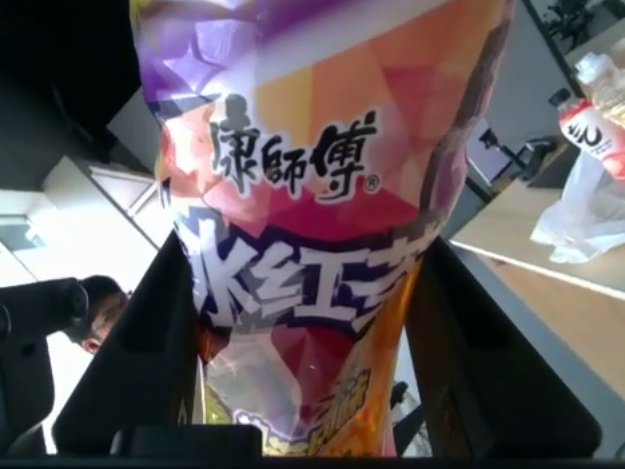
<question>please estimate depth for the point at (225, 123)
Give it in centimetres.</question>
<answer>6.7 cm</answer>
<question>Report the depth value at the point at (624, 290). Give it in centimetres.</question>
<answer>60.4 cm</answer>
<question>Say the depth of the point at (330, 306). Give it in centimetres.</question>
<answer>8.4 cm</answer>
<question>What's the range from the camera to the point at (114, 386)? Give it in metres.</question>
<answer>0.070 m</answer>
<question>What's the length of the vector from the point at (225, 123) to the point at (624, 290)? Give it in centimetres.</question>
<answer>68.2 cm</answer>
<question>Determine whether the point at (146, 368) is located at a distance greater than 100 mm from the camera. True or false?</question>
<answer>false</answer>
